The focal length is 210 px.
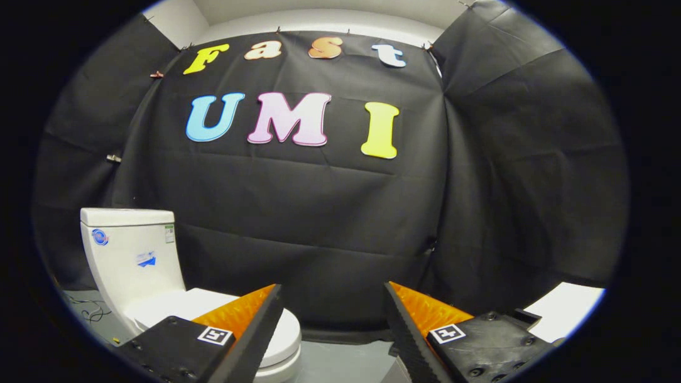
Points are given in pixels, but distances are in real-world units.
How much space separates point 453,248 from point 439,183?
0.316 metres

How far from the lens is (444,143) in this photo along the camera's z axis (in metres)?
0.814

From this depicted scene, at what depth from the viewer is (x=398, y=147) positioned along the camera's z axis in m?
0.824

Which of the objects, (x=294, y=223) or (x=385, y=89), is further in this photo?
(x=385, y=89)

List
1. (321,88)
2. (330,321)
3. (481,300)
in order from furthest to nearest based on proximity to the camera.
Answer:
(321,88) > (330,321) > (481,300)

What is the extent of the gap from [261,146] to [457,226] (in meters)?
0.877

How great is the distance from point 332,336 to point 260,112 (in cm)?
120.2

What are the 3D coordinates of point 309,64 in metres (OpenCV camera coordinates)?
(-0.156, -0.769, 0.877)

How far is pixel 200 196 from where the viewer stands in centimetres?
74.2

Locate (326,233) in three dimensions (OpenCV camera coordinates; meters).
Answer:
(-0.051, 0.183, 0.762)

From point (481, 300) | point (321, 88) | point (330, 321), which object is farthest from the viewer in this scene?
point (321, 88)

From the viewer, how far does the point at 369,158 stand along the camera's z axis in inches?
31.77

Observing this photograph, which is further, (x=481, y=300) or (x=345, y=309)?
(x=345, y=309)

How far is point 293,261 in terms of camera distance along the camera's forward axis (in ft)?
2.412

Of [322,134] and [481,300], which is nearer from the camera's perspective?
[481,300]

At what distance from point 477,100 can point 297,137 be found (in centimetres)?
78.5

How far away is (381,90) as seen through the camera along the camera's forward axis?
86.1cm

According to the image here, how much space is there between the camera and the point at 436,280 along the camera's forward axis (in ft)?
2.380

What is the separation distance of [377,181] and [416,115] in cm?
41.6

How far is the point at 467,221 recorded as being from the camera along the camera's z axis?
0.679 meters

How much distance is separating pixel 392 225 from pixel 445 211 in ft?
0.787

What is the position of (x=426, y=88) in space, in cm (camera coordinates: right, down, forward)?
(44.0, -60.7, 86.6)

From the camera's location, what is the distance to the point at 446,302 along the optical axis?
2.077 ft
